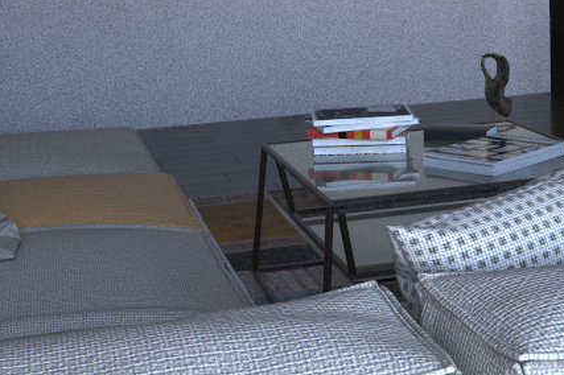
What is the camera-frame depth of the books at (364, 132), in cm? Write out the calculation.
Edges: (306, 133), (406, 132)
True size across the view ≈ 26.9 cm
Size in the image = sqrt((406 - 306)^2 + (133 - 132)^2) = 100 px
Focal length ≈ 1170 px
Depth = focal length * true size / size in the image = 1170 * 26.9 / 100 = 314.7 cm
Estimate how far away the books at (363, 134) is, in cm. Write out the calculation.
Edges: (306, 133), (405, 133)
True size across the view ≈ 27.1 cm
Size in the image = 405 - 306 = 99 px
Depth = focal length * true size / size in the image = 1170 * 27.1 / 99 = 320.3 cm
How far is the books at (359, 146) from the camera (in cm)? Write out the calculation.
Edges: (313, 148), (407, 145)
True size across the view ≈ 25.6 cm
Size in the image = sqrt((407 - 313)^2 + (148 - 145)^2) = 94 px
Depth = focal length * true size / size in the image = 1170 * 25.6 / 94 = 318.6 cm
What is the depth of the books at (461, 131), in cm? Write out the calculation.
Edges: (423, 132), (491, 128)
True size across the view ≈ 18.8 cm
Size in the image = sqrt((491 - 423)^2 + (132 - 128)^2) = 68 px
Depth = focal length * true size / size in the image = 1170 * 18.8 / 68 = 323.5 cm
